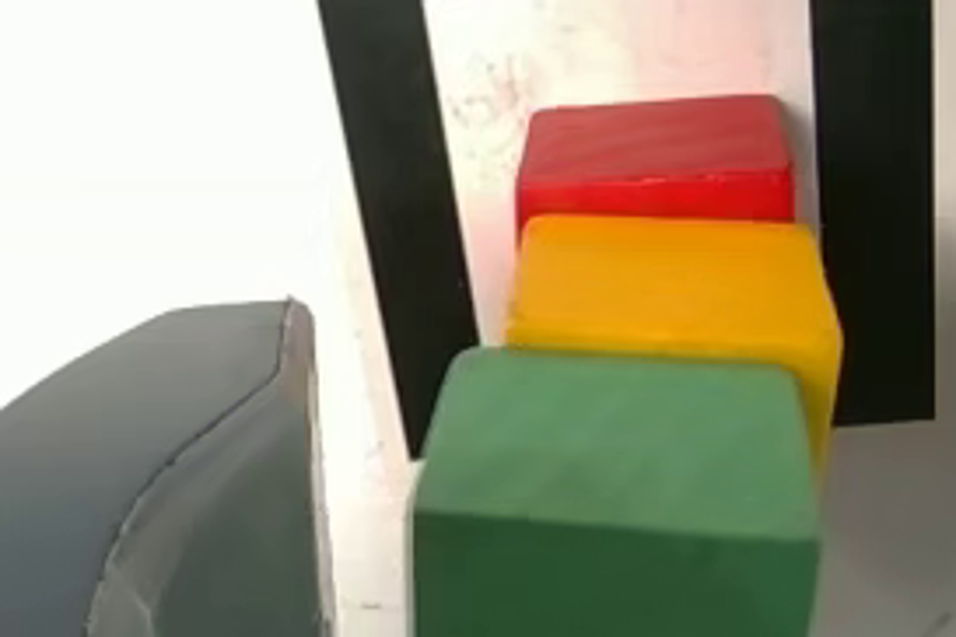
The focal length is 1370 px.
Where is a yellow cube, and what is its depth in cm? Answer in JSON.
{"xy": [674, 288], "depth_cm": 17.5}
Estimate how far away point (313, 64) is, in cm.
24.1
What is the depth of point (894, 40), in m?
0.217
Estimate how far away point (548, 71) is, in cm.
23.2
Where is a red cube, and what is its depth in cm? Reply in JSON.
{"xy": [653, 155], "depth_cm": 20.5}
